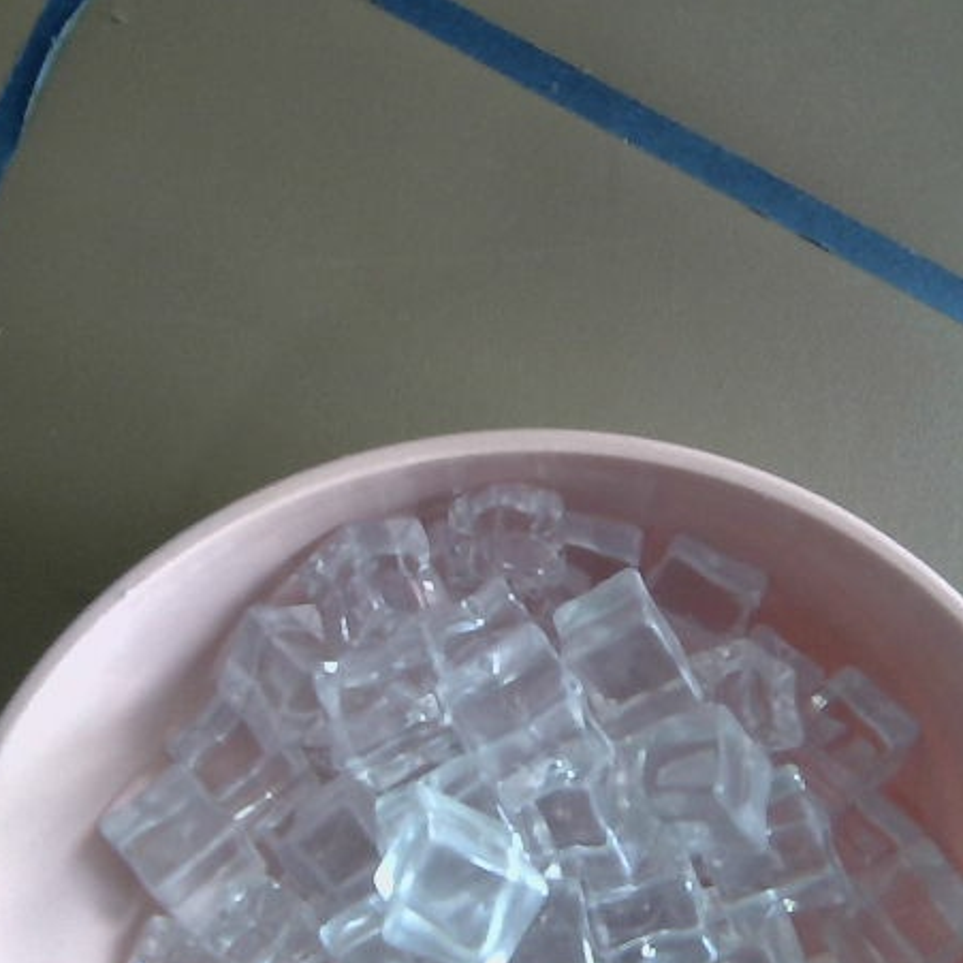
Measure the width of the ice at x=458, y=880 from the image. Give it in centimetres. 2.8 centimetres
